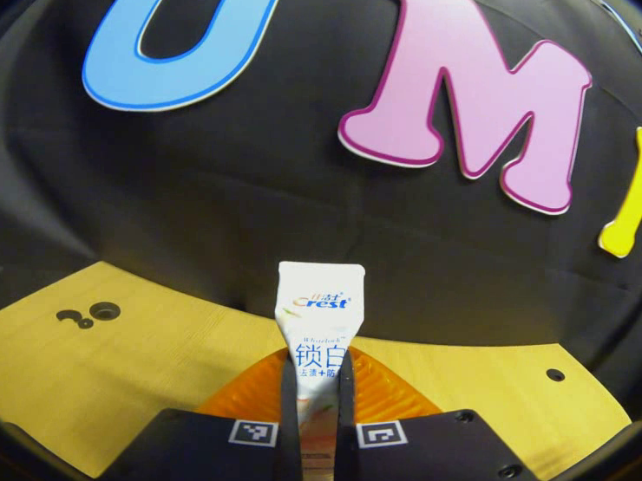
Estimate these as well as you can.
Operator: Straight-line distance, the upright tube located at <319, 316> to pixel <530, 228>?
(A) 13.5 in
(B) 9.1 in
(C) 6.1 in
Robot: (A)
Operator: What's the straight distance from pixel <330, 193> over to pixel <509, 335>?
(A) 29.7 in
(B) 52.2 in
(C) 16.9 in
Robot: (C)
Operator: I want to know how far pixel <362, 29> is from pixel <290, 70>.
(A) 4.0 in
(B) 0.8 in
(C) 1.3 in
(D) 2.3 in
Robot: (A)
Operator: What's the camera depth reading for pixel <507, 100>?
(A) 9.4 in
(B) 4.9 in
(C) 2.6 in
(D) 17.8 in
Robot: (A)
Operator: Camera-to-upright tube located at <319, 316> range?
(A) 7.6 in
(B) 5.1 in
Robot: (B)
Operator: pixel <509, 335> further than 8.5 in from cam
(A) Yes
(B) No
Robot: (A)
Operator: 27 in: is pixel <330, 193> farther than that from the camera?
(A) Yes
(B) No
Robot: (B)
